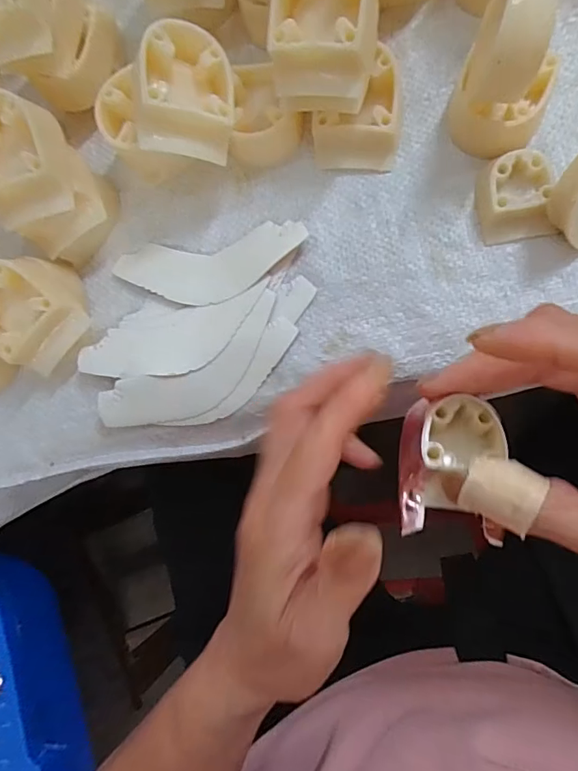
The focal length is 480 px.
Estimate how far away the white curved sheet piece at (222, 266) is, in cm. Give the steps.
Opposite edges: (113, 274), (307, 235)
Real size ≈ 11.5 cm
Apparent size = √((307 − 113)² + (274 − 235)²) = 198 px
Distance from the camera = focal length × real size ÷ apparent size = 480 × 11.5 ÷ 198 = 27.9 cm
